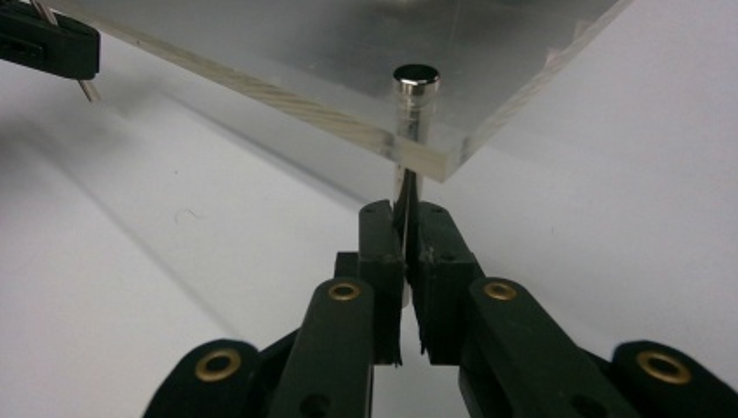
Say the depth of the spot at 455,309. Answer: It's about 2.9 in away.
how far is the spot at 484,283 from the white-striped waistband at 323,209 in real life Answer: There isn't a white-striped waistband in this view.
How much more remote from the camera is the spot at 615,110 than the spot at 573,328? Answer: It's 1.9 in deeper.
